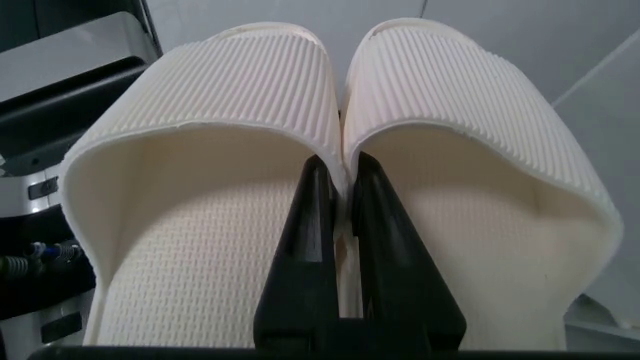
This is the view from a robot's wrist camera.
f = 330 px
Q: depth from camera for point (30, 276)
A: ~27.5 centimetres
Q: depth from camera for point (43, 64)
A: ~30.8 centimetres
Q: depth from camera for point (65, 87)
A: ~30.7 centimetres
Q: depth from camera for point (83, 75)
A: ~30.2 centimetres
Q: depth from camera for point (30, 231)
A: ~28.6 centimetres
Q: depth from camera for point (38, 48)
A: ~31.4 centimetres
